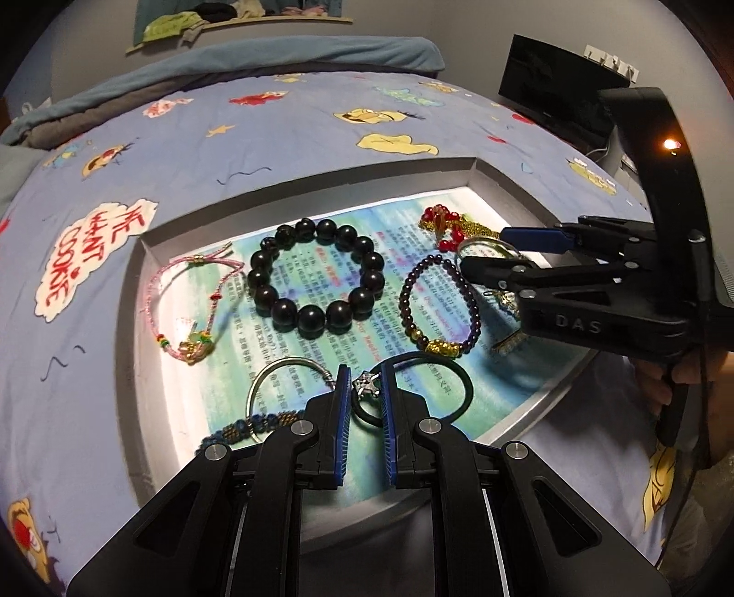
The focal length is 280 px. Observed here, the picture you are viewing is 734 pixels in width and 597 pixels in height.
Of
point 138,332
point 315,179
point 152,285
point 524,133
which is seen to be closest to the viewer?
point 138,332

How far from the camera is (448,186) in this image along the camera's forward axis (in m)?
0.24

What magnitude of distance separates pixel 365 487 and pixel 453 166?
251mm

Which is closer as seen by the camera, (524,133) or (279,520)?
(279,520)

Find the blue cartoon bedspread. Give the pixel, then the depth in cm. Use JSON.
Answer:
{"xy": [284, 128], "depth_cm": 32.6}

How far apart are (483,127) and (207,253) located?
0.53m

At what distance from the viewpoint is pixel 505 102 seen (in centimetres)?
121.7

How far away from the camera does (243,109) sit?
1.304 feet

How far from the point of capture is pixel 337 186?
7.65 inches

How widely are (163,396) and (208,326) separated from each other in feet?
0.15

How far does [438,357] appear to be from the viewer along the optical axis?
0.14 meters

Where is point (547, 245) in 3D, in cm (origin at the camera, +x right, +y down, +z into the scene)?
(12.6, -4.0, 16.5)

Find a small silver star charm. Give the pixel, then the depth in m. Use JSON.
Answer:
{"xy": [365, 385], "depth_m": 0.126}

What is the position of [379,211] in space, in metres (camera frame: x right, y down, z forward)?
(0.009, -0.071, 0.211)

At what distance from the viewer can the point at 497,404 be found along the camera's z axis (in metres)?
0.13

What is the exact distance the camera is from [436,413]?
0.13m

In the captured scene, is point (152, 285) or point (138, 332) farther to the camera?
point (152, 285)

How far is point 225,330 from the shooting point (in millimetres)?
141

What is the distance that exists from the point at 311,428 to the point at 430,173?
0.22 meters
